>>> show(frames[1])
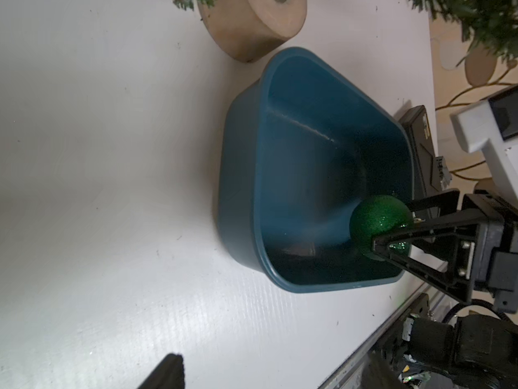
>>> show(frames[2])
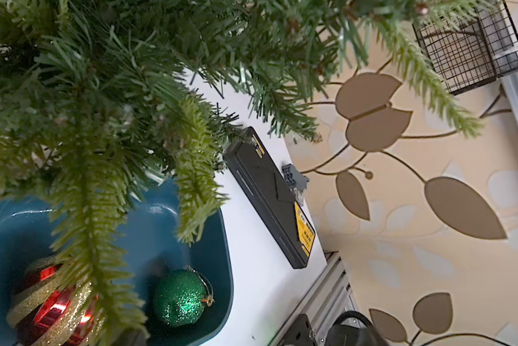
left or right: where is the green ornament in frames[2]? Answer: Left
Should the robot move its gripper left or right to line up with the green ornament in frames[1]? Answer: Right
